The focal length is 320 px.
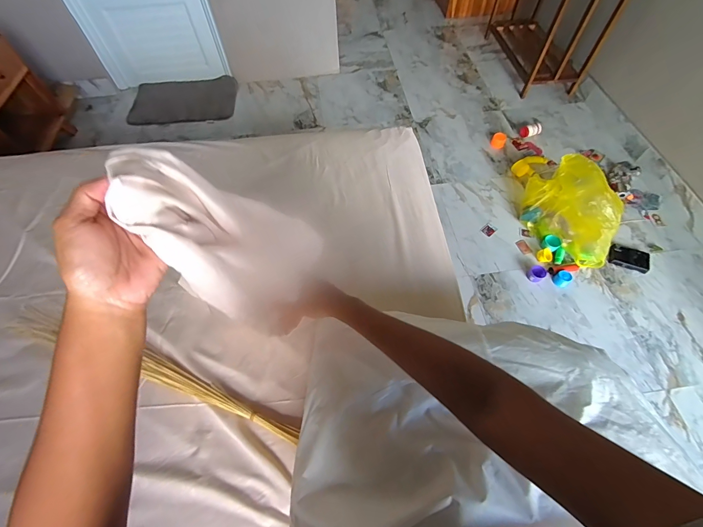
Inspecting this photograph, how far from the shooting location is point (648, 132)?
1.398 metres

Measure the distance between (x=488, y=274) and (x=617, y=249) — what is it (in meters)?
0.493

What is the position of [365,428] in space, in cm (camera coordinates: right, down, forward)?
(1.8, 22.4, 44.0)

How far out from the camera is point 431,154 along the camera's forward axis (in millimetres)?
1561

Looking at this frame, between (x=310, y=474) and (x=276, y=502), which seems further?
(x=276, y=502)

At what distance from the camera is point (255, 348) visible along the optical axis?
64.6cm

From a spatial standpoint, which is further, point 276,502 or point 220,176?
point 220,176

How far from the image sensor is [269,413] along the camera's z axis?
1.882ft

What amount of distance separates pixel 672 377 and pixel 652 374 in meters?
0.053

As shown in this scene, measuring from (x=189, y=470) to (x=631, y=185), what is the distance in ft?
6.003

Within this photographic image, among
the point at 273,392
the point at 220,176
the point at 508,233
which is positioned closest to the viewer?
the point at 273,392

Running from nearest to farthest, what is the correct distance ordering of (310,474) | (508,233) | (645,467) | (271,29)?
1. (645,467)
2. (310,474)
3. (508,233)
4. (271,29)

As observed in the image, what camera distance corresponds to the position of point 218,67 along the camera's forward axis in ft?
6.016

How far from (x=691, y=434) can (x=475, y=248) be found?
82.3cm

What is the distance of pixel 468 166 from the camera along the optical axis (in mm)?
1507

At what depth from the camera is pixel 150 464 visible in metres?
0.532

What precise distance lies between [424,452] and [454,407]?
0.088 m

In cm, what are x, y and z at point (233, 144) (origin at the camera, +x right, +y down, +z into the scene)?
(-34.5, -34.7, 94.4)

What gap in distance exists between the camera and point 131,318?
249 mm

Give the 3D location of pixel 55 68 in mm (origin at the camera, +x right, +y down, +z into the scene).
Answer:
(-1495, -986, 1632)

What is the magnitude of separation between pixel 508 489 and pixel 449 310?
357mm

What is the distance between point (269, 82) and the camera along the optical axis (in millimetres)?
1845
